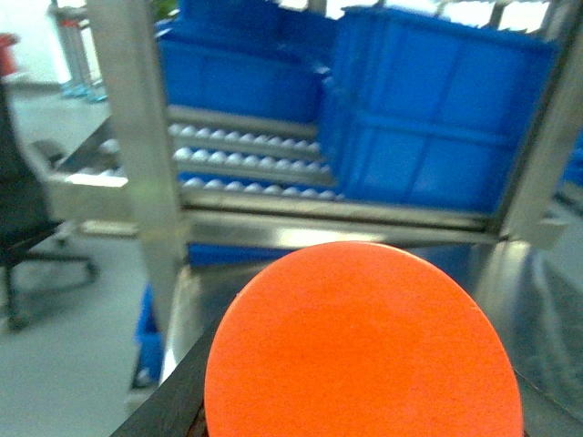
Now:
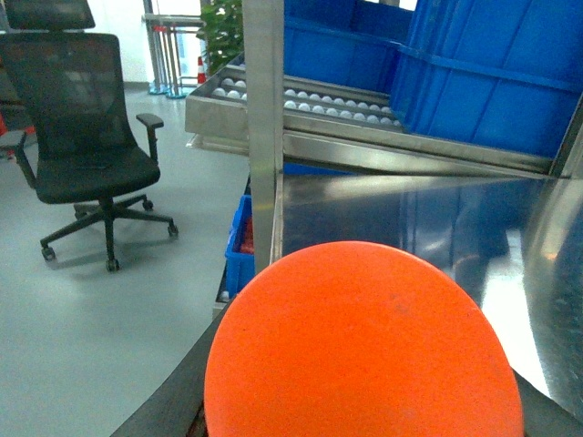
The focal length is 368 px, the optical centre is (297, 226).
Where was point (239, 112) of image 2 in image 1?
[120, 192]
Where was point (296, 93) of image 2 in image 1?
[210, 133]
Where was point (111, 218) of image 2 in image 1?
[13, 263]
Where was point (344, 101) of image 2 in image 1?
[266, 140]
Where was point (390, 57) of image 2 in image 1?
[315, 86]
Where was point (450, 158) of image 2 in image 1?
[384, 226]
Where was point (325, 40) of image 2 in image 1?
[241, 69]
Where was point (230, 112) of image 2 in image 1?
[110, 192]
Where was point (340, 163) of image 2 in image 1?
[257, 244]
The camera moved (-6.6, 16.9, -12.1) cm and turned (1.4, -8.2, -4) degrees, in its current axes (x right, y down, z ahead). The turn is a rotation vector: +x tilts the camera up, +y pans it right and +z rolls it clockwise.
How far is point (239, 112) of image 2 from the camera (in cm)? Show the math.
Same point in image 1: (120, 192)
Lens distortion: small
Corrected for the turn = (120, 192) rotated by (-1.4, 8.2, 4) degrees = (184, 193)
Parallax in y = 193 - 112 = 81 px
Pixels from centre = 193 - 226 = -33 px
Depth = (focal length × move down - pixels from centre × move ahead) / parallax = (368 × 16.9 - (-33) × (-12.1)) / 81 = (6219.2 - 399.3) / 81 = 5819.9 / 81 = 71.9 cm
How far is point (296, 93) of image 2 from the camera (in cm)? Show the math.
Same point in image 1: (210, 133)
Lens distortion: small
Corrected for the turn = (210, 133) rotated by (-1.4, 8.2, 4) degrees = (271, 141)
Parallax in y = 141 - 93 = 48 px
Pixels from centre = 141 - 226 = -85 px
Depth = (focal length × move down - pixels from centre × move ahead) / parallax = (368 × 16.9 - (-85) × (-12.1)) / 48 = (6219.2 - 1028.5) / 48 = 5190.7 / 48 = 108.1 cm
